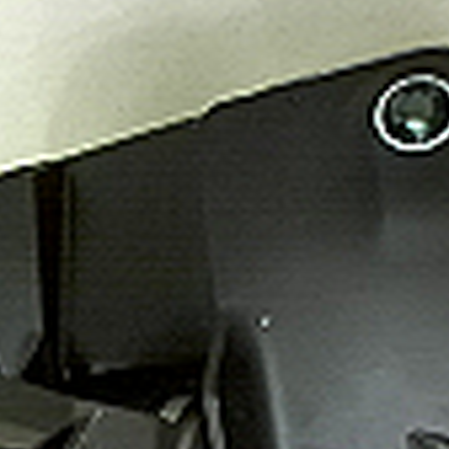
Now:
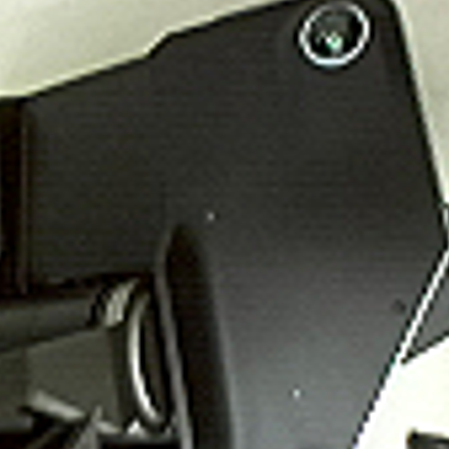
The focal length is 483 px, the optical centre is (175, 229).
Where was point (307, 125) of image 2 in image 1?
[384, 219]
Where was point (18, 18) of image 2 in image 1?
[61, 56]
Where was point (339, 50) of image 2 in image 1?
[423, 136]
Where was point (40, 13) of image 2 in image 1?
[83, 50]
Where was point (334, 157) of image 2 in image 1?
[417, 260]
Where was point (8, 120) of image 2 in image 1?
[48, 189]
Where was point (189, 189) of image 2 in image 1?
[244, 288]
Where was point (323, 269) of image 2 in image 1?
[405, 395]
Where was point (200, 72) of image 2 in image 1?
[255, 151]
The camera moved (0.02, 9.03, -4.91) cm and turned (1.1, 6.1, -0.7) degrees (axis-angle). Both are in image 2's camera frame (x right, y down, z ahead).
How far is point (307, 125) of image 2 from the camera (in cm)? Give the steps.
In image 1: (384, 219)
Lens distortion: small
With the camera's turn undone = (384, 219) rotated by (-1.1, -6.1, 0.7) degrees = (325, 231)
Shift in y = 231 - 125 = 106 px
Pixels from centre = 231 - 229 = 2 px
Depth = (focal length × move down - pixels from centre × move ahead) / shift = (483 × 9.03 - 2 × (-4.91)) / 106 = (4361.49 - (-9.82)) / 106 = 4371.31 / 106 = 41.2 cm
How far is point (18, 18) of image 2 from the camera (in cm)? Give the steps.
In image 1: (61, 56)
Lens distortion: small
With the camera's turn undone = (61, 56) rotated by (-1.1, -6.1, 0.7) degrees = (8, 59)
Shift in y = 59 - 18 = 41 px
Pixels from centre = 59 - 229 = -170 px
Depth = (focal length × move down - pixels from centre × move ahead) / shift = (483 × 9.03 - (-170) × (-4.91)) / 41 = (4361.49 - 834.7) / 41 = 3526.79 / 41 = 86.0 cm
